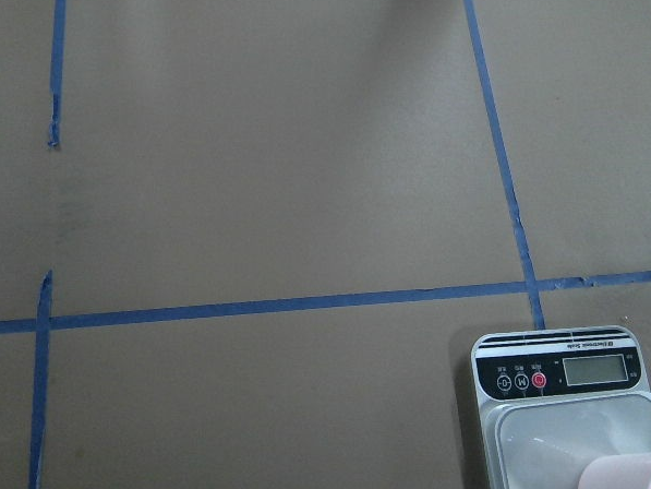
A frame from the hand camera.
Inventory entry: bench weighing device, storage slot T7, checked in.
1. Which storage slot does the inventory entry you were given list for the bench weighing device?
The entry lists storage slot T7.
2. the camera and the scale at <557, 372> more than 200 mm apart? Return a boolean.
True
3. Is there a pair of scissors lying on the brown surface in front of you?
No, there are no scissors on the surface.
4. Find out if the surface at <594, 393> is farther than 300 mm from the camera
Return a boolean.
True
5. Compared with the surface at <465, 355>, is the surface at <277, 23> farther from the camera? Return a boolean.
True
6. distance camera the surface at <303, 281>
422 mm
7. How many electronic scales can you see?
Just one.
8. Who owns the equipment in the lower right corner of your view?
I can't tell from the photo who owns it.
